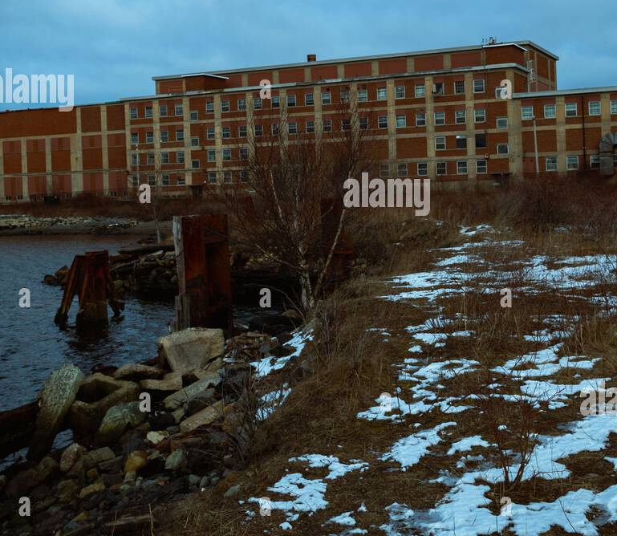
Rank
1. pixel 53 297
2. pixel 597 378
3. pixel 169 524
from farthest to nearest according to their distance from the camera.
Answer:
pixel 53 297, pixel 597 378, pixel 169 524

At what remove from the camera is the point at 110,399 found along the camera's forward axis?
1023 centimetres

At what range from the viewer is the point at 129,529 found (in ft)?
16.5

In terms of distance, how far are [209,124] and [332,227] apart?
66.3 m

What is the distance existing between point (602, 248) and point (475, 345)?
828 centimetres

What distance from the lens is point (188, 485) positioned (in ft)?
20.2

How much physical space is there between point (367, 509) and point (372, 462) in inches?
29.9

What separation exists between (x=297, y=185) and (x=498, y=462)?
8.40m

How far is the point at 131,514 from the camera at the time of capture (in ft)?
17.8

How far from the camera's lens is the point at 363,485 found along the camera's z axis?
4.82 metres

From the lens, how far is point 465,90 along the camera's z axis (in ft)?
212

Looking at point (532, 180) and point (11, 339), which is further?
point (532, 180)

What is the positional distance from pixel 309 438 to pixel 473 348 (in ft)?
8.96

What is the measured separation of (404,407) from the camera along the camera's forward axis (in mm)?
6325

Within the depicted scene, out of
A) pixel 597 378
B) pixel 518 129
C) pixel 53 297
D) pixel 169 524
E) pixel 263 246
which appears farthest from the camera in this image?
pixel 518 129

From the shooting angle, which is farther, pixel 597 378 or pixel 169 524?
pixel 597 378

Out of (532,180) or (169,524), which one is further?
(532,180)

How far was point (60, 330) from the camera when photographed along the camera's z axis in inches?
755

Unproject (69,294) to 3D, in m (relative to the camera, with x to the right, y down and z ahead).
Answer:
(-6.86, 0.74, 20.59)

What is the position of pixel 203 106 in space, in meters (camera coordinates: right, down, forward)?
(-11.96, -18.69, 78.73)

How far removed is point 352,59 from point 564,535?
76726 millimetres

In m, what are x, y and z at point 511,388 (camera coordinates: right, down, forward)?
(1.94, 1.15, 6.34)

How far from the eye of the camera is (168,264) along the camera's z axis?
28189 millimetres
